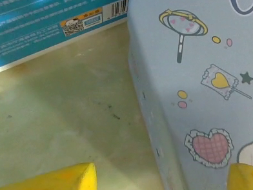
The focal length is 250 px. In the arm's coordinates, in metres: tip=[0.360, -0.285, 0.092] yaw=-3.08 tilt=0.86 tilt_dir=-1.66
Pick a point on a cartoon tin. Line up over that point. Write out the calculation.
Cartoon tin: pixel (243, 88)
Where the gripper would land: (141, 163)
Gap right in the picture ≈ 0.035 m
Gap up in the picture ≈ 0.031 m
Picture right, in the arm's axes = (cos(yaw), sin(yaw)) = (cos(-3.08), sin(-3.08)) = (-0.998, -0.062)
Picture up, in the arm's axes = (-sin(yaw), cos(yaw)) = (0.062, -0.998)
Move = gap right * picture right + gap up * picture up = 0.035 * (-0.998, -0.062) + 0.031 * (0.062, -0.998) = (-0.033, -0.033) m
New position = tip + move = (0.360, -0.285) + (-0.033, -0.033) = (0.327, -0.318) m
Distance to move = sqrt((-0.033)^2 + (-0.033)^2) = 0.047 m
Lined up already (within 0.02 m)? 0.047 >= 0.02, so no
